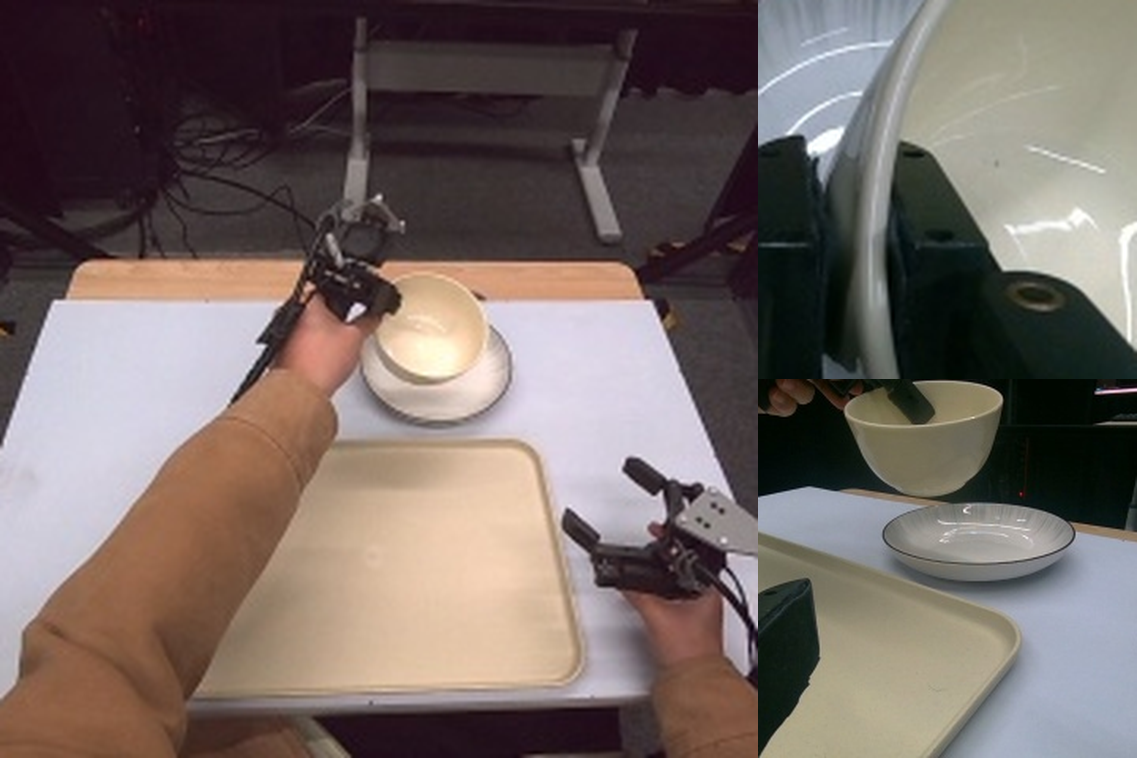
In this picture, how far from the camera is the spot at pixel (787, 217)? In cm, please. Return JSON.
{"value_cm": 8.0}

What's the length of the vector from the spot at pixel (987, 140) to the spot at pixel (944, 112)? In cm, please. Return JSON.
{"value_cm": 1.2}

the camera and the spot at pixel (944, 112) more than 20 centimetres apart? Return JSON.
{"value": false}

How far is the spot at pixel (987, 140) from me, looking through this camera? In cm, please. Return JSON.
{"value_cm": 14.1}

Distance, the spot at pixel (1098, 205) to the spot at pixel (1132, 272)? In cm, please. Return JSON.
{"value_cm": 1.5}

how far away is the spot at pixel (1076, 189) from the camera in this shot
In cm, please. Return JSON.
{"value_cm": 14.7}

